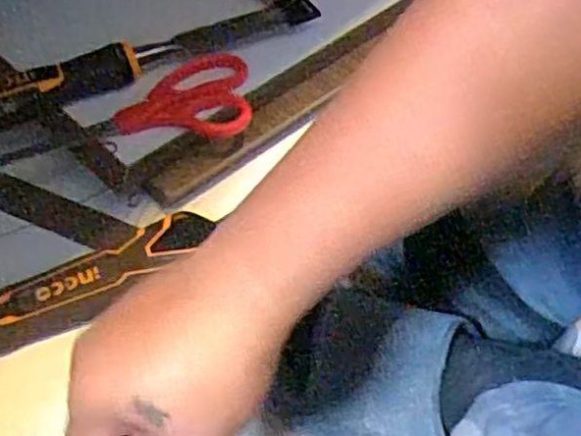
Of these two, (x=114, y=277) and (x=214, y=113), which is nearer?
(x=114, y=277)

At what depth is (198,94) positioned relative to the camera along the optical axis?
492 millimetres

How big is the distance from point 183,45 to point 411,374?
27.5 centimetres

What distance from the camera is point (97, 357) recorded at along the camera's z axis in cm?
29.1

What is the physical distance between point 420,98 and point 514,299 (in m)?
0.28

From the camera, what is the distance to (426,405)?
0.46 m

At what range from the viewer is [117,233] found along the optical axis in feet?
1.61

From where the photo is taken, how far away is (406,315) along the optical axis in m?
0.49

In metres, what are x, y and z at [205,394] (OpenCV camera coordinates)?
(-0.033, 0.069, 0.277)

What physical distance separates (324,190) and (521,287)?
0.28 metres

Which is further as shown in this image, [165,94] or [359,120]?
[165,94]

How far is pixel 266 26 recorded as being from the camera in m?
0.53

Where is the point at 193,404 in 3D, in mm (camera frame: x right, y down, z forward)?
(-38, 72, 276)

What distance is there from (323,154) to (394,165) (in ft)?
0.10

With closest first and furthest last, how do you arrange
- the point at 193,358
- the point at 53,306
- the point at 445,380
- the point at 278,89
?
the point at 193,358 < the point at 53,306 < the point at 445,380 < the point at 278,89

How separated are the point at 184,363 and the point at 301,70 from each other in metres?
0.29

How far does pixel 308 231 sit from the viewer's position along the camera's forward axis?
0.28 m

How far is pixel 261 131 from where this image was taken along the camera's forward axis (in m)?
0.49

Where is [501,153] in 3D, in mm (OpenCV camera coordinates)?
(81, -25, 275)

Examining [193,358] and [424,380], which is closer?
[193,358]

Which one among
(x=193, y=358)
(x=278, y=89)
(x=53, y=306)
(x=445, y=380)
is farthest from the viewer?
(x=278, y=89)

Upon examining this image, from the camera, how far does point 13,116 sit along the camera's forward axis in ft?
1.53

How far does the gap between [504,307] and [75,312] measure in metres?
0.30
